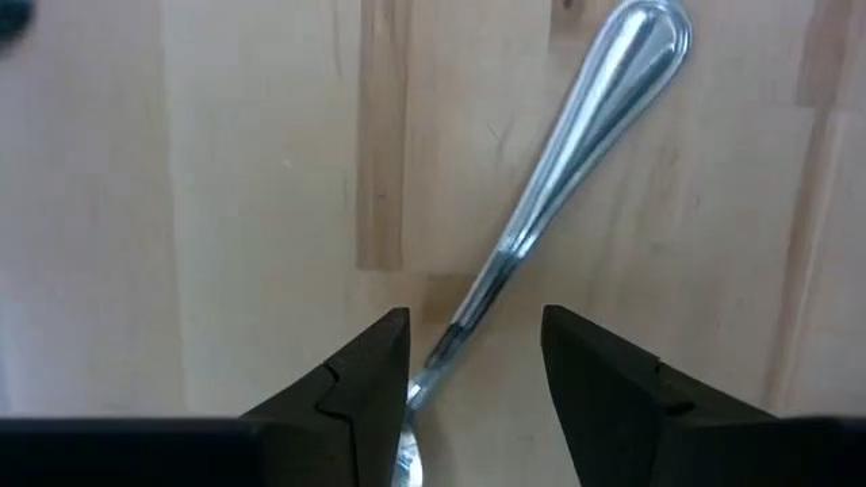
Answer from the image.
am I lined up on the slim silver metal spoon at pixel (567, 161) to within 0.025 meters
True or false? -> false
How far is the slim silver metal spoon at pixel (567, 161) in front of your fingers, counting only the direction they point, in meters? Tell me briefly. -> 0.013 meters along the approach axis.
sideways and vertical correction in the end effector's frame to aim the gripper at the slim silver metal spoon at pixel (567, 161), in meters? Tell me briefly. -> You'd move 0.022 meters to the right and 0.038 meters up.
